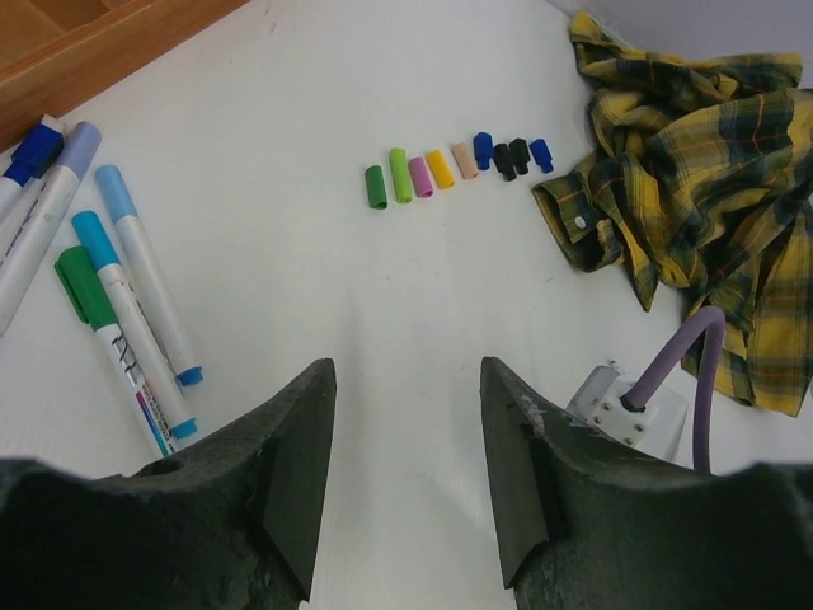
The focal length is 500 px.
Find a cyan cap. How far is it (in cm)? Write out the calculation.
Pixel: (117, 197)
Edges: (104, 165), (124, 216)
Apparent size = √((124 − 104)² + (216 − 165)²) = 55 px
Physical size ≈ 2.9 cm
Distance from the camera = focal length × physical size / apparent size = 500 × 2.9 / 55 = 26.4 cm
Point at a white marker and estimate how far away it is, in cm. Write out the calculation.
Pixel: (147, 278)
Edges: (102, 166), (191, 384)
Apparent size = √((191 − 102)² + (384 − 166)²) = 235 px
Physical size ≈ 12.2 cm
Distance from the camera = focal length × physical size / apparent size = 500 × 12.2 / 235 = 26.0 cm
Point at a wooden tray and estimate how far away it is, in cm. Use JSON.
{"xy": [66, 50], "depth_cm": 22.4}
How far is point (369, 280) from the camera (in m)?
0.333
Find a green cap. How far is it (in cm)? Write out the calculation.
Pixel: (74, 267)
Edges: (66, 250), (101, 327)
Apparent size = √((101 − 66)² + (327 − 250)²) = 85 px
Physical size ≈ 4.0 cm
Distance from the camera = focal length × physical size / apparent size = 500 × 4.0 / 85 = 23.5 cm
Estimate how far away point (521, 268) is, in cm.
42.2
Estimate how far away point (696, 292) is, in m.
0.536
